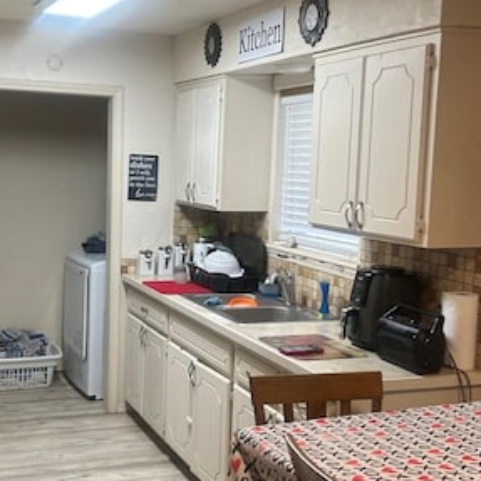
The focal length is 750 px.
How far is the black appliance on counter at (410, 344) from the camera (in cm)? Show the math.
Opposite edges: (373, 340), (445, 340)
Real size ≈ 27.1 cm
Size in pixels = 445 - 373 = 72 px
Depth = focal length × real size / size in pixels = 750 × 27.1 / 72 = 282.3 cm
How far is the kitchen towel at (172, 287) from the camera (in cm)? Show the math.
Opposite edges: (148, 287), (206, 288)
Real size ≈ 34.5 cm
Size in pixels = √((206 - 148)² + (288 - 287)²) = 58 px
Depth = focal length × real size / size in pixels = 750 × 34.5 / 58 = 446.1 cm
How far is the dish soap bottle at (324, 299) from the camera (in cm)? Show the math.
Opposite edges: (324, 280), (323, 318)
Real size ≈ 19.2 cm
Size in pixels = √((324 - 323)² + (318 - 280)²) = 38 px
Depth = focal length × real size / size in pixels = 750 × 19.2 / 38 = 378.9 cm
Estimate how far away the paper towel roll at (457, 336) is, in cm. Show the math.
Opposite edges: (459, 292), (459, 369)
Real size ≈ 29.0 cm
Size in pixels = 369 - 292 = 77 px
Depth = focal length × real size / size in pixels = 750 × 29.0 / 77 = 282.5 cm
